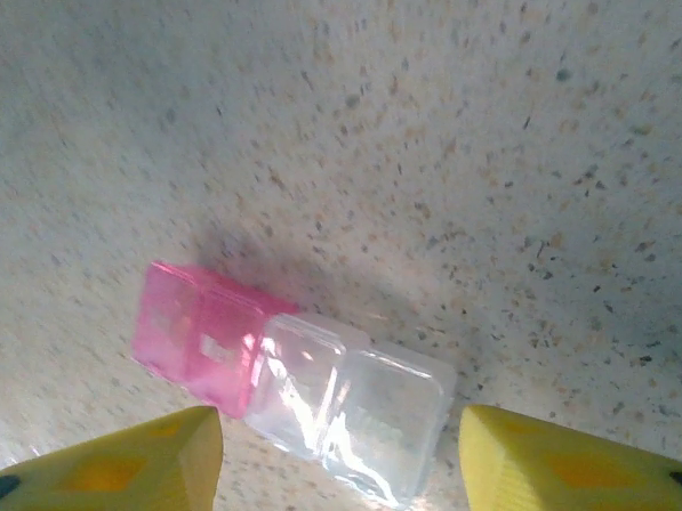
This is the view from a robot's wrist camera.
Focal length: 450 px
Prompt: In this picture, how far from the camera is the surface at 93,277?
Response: 21.3 cm.

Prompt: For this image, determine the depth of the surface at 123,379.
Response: 20.3 cm.

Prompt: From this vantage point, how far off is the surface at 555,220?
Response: 12.2 cm.

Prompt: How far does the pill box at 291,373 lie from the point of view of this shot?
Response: 13.5 cm.

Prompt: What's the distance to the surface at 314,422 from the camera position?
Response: 13.1 cm.

